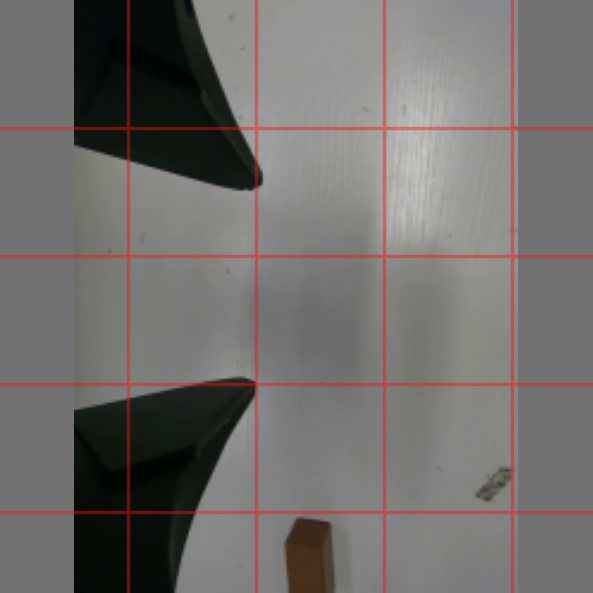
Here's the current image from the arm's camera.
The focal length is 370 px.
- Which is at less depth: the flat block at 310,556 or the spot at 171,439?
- The closer one is the spot at 171,439.
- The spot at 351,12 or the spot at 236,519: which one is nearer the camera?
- The spot at 351,12 is the nearer one.
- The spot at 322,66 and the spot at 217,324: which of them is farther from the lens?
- The spot at 217,324 is further away.
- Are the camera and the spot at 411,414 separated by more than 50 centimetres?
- Nope.
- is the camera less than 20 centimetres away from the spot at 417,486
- Nope.
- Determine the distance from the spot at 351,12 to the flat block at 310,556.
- roughly 39.4 centimetres
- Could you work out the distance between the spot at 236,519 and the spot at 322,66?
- Best guess: 37.5 centimetres.
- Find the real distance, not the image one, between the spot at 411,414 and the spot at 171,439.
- Looks like 21.9 centimetres.
